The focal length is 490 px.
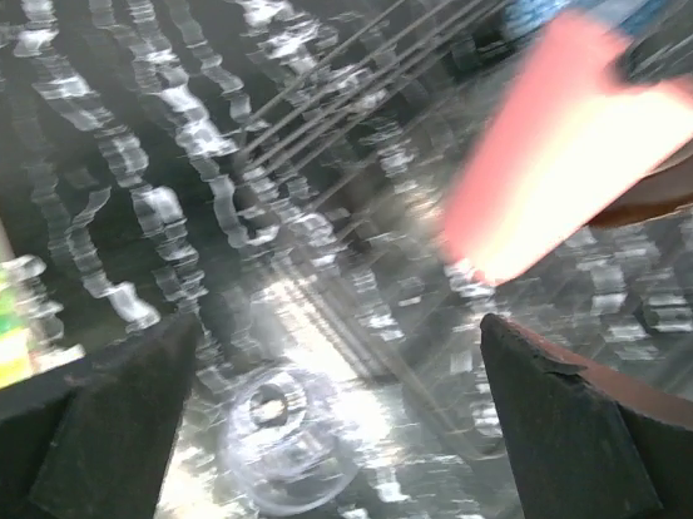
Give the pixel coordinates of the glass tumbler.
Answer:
(280, 440)

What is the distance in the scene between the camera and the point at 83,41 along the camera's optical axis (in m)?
0.343

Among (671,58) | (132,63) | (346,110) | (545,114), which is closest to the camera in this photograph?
(671,58)

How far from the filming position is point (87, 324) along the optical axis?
332mm

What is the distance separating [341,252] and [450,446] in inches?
7.62

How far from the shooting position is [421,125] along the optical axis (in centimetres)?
43.5

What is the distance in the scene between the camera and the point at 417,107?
17.14 inches

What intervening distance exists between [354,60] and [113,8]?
188mm

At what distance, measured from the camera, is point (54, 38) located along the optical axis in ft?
1.106

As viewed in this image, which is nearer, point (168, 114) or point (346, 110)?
point (168, 114)

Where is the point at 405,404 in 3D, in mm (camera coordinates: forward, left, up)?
(410, -49, -121)

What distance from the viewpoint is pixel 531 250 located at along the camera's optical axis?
28.3cm

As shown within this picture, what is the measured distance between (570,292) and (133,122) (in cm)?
41.9

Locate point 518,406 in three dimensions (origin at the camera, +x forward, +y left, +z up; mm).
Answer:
(118, -42, -36)

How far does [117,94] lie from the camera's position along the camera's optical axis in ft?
1.144

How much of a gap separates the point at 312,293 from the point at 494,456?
0.224 m

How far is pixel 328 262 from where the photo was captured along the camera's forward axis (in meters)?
0.395

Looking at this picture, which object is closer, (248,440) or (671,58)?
(671,58)
